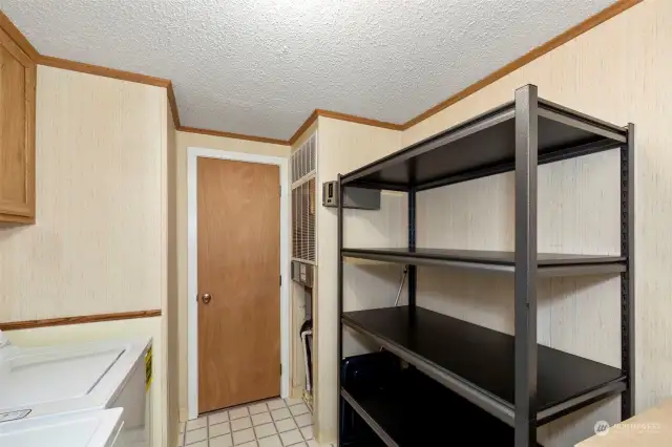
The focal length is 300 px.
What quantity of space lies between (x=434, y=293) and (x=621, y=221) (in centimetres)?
105

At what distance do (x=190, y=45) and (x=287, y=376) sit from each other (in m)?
2.48

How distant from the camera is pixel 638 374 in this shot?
1.04 metres

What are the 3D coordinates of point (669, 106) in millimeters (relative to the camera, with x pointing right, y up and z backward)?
(1094, 384, -987)

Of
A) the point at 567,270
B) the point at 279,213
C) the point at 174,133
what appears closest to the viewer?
the point at 567,270

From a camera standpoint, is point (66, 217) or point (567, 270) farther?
point (66, 217)

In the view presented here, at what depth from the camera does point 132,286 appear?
1.57 metres

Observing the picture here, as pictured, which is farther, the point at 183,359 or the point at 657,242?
the point at 183,359

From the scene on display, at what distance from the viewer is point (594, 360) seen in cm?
114

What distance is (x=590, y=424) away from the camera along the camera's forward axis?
3.74ft

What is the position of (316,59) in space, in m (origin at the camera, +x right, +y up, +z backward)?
(-0.09, 0.78, -1.43)

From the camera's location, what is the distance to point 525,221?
0.78 meters

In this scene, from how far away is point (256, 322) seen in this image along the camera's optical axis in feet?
8.32

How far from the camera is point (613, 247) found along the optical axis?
110 cm

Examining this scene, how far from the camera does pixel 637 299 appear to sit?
1053mm

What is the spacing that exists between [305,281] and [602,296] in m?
1.69

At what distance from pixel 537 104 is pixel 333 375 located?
1929mm

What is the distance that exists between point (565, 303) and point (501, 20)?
1167 millimetres

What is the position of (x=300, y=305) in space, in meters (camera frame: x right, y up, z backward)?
(-0.31, -0.73, -2.66)

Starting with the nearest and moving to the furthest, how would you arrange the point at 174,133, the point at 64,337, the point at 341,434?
1. the point at 64,337
2. the point at 341,434
3. the point at 174,133

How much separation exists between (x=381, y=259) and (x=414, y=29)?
3.27ft

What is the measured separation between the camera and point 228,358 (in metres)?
2.45

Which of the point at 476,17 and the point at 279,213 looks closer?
the point at 476,17
